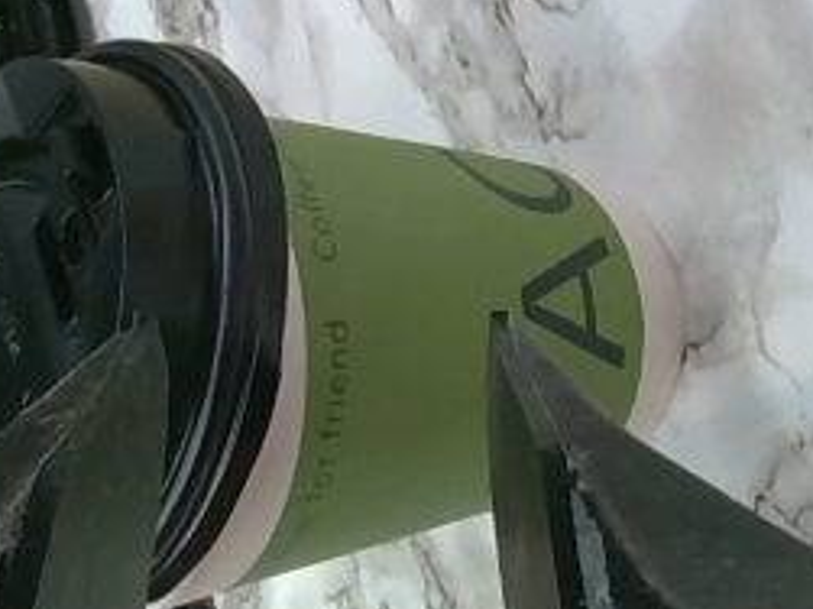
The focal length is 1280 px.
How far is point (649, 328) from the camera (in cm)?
23.7
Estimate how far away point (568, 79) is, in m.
0.27
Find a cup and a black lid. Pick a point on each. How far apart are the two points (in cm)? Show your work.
Cup: pixel (319, 270), depth ≈ 18.2 cm
Black lid: pixel (111, 192), depth ≈ 17.3 cm
Difference across the image ≈ 3.0 cm
Depth difference = 18.2 - 17.3 = 0.9 cm
Distance = √(difference across the image² + depth difference²) = √(3.0² + 0.9²) = 3.1 cm
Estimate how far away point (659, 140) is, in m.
0.25
